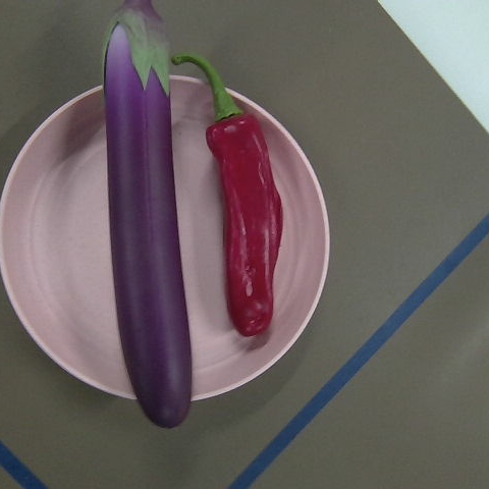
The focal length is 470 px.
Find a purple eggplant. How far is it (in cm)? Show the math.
Location: (146, 252)
Edges: (110, 216), (177, 211)
Apparent size = √((177 − 110)² + (216 − 211)²) = 67 px
True size ≈ 3.7 cm
Distance = focal length × true size ÷ apparent size = 470 × 3.7 ÷ 67 = 26.0 cm
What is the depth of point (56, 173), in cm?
29.4
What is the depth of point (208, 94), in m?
0.296
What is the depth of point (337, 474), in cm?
31.6
